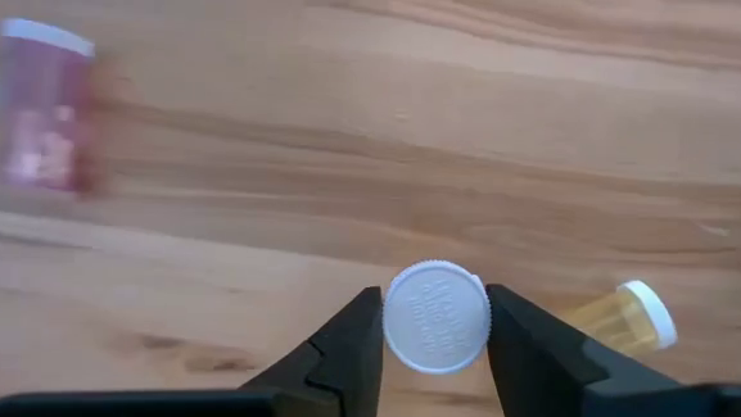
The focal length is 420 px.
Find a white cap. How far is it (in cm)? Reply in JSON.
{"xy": [437, 306], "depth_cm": 9.8}
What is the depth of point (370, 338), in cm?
8.0
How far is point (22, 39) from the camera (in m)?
0.160
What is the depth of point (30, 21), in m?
0.169
